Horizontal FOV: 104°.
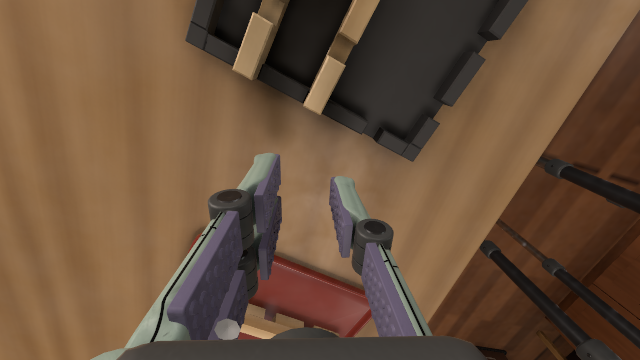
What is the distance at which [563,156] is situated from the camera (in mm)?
1093

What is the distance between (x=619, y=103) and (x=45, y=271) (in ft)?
5.556

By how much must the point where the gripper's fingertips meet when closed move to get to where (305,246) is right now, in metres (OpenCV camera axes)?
(-0.006, 0.050, 0.108)

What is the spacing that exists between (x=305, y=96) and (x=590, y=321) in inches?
78.66

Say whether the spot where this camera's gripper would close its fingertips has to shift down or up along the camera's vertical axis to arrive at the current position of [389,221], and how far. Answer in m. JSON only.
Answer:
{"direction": "down", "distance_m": 0.025}

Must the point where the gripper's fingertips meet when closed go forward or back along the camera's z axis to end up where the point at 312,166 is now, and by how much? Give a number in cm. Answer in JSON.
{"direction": "forward", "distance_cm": 7.3}

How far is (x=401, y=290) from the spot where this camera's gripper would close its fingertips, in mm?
69

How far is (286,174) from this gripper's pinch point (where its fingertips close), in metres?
0.080

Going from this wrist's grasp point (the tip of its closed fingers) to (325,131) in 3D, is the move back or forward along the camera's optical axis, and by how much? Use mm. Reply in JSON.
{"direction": "forward", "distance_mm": 62}

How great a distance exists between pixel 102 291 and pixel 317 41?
310 mm

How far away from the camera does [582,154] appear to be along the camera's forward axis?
3.586ft

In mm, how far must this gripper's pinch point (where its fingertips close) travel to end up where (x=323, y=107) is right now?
65

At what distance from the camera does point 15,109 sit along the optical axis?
0.178 metres

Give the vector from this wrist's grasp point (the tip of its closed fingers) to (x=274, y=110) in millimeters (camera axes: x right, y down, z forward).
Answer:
(-26, -65, 54)

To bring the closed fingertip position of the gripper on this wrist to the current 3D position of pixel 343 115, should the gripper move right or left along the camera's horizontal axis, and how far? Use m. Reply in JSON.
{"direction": "right", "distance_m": 0.024}

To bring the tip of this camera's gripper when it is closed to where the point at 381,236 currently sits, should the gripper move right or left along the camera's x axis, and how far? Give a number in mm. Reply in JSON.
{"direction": "right", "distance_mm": 31}

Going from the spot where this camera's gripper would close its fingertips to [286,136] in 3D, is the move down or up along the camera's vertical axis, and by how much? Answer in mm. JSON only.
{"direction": "up", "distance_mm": 47}

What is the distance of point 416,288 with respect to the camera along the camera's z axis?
269 millimetres

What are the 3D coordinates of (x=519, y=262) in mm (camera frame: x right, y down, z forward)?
(1067, 441, 1345)

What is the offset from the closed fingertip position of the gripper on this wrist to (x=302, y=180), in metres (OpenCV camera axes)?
(-0.007, -0.013, 0.078)
